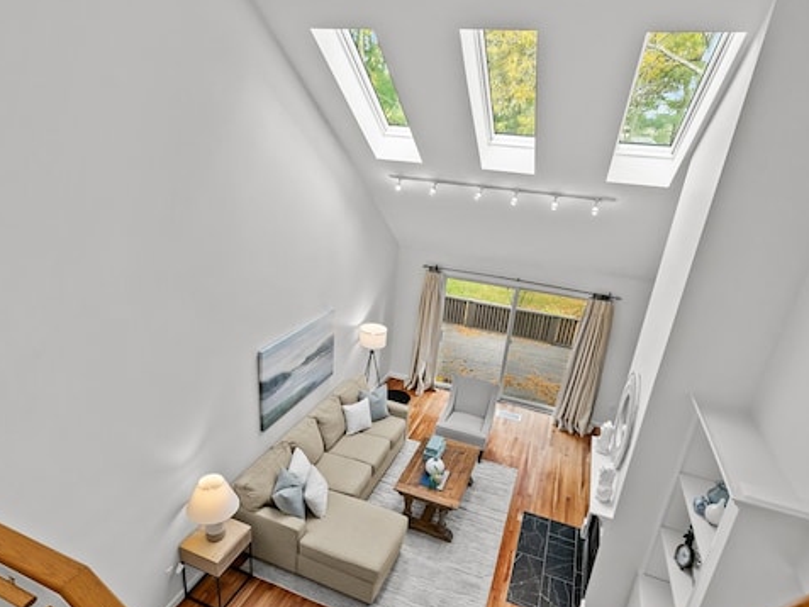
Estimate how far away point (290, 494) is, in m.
3.803
